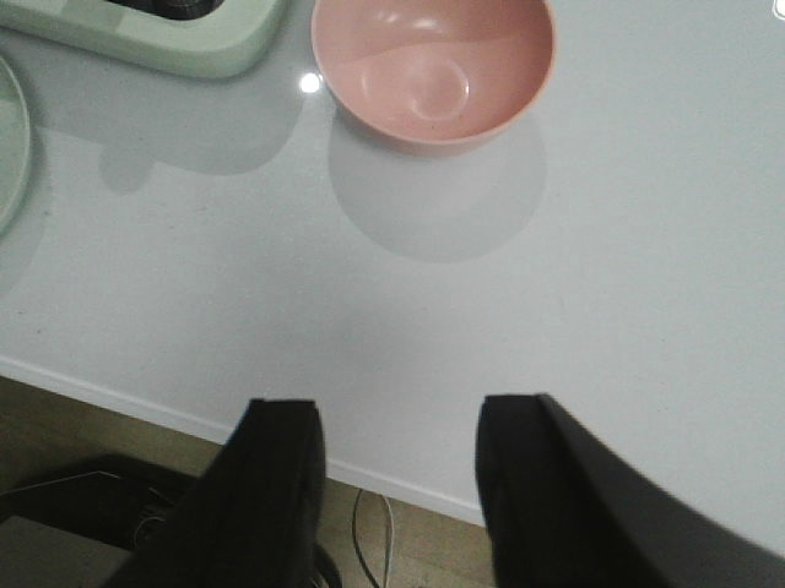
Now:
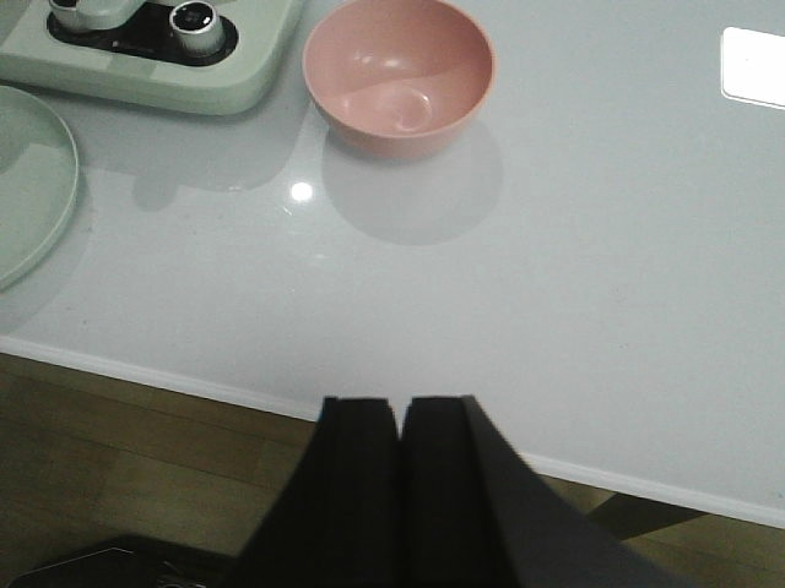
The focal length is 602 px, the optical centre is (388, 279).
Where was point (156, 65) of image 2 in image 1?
[125, 13]
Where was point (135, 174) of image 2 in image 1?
[102, 144]
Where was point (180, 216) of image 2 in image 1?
[156, 202]
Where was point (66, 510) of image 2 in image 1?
[53, 425]
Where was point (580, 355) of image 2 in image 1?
[612, 413]
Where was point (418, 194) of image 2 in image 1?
[442, 195]
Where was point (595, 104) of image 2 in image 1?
[665, 92]
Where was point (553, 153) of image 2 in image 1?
[608, 154]
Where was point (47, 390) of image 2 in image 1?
hidden
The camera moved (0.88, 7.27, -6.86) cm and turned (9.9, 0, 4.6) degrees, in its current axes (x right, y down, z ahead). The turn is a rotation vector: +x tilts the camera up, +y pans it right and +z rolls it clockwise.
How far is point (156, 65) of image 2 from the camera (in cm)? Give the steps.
Match in image 1: (125, 13)
Lens distortion: small
Corrected for the turn = (125, 13) rotated by (-9.9, 0, -4.6) degrees = (124, 150)
Parallax in y = 150 - 65 = 85 px
Pixels from centre = 150 - 279 = -129 px
Depth = (focal length * move down - pixels from centre * move ahead) / parallax = (602 * 7.27 - (-129) * (-6.86)) / 85 = (4376.54 - 884.94) / 85 = 3491.6 / 85 = 41.1 cm
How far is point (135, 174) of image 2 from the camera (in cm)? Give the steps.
Match in image 1: (102, 144)
Lens distortion: small
Corrected for the turn = (102, 144) rotated by (-9.9, 0, -4.6) degrees = (102, 273)
Parallax in y = 273 - 174 = 99 px
Pixels from centre = 273 - 279 = -6 px
Depth = (focal length * move down - pixels from centre * move ahead) / parallax = (602 * 7.27 - (-6) * (-6.86)) / 99 = (4376.54 - 41.16) / 99 = 4335.38 / 99 = 43.8 cm
